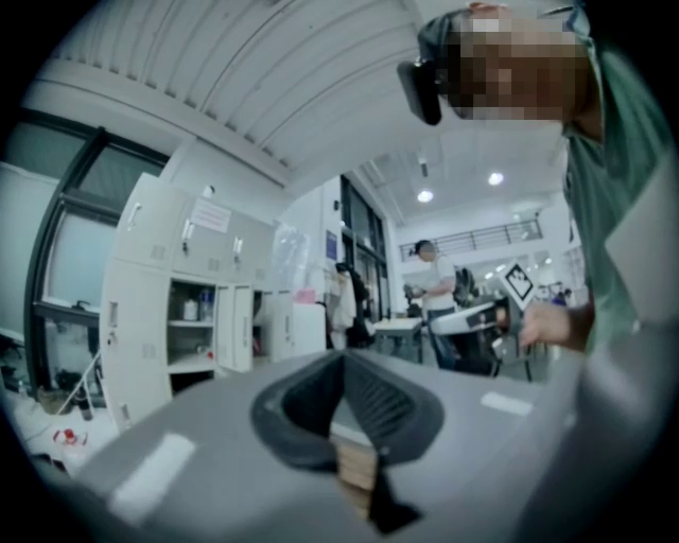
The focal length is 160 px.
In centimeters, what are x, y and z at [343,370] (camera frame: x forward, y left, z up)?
(9.8, -0.1, -6.7)

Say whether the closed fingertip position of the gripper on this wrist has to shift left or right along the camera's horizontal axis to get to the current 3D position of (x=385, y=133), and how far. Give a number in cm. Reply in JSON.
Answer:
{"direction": "right", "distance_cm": 37.2}

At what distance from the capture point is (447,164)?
3.614m

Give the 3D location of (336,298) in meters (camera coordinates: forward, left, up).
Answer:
(1.921, 0.053, -0.328)

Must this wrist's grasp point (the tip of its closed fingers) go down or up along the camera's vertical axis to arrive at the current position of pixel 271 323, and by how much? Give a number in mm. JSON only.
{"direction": "down", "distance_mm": 258}

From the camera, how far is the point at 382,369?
0.075m

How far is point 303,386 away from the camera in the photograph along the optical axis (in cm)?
6.3

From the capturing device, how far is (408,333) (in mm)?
1356

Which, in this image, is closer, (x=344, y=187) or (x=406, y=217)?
(x=344, y=187)

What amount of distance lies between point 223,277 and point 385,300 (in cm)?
472.9

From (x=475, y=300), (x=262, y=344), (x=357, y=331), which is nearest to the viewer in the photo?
(x=475, y=300)

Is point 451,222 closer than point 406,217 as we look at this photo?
Yes

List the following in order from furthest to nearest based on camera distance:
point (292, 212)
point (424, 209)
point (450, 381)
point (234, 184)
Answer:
point (424, 209), point (292, 212), point (234, 184), point (450, 381)

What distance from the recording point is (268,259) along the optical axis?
1026mm

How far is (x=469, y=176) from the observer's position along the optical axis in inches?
150.91

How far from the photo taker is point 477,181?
393.0 cm

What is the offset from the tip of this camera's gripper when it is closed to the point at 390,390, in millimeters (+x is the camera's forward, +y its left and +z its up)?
(-51, -14, 1)

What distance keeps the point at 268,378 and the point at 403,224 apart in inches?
274.14

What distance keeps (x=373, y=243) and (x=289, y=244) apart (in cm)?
404.0

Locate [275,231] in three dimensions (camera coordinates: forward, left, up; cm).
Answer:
(111.6, 48.8, 29.6)

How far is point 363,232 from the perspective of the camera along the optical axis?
14.526 feet

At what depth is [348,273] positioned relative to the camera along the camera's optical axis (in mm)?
2046

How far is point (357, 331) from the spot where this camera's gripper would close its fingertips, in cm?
222.6

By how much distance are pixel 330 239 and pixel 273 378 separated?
7.964 ft

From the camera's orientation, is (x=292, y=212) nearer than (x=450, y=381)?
No

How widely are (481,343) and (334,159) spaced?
169.6 cm

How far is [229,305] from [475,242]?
6830mm
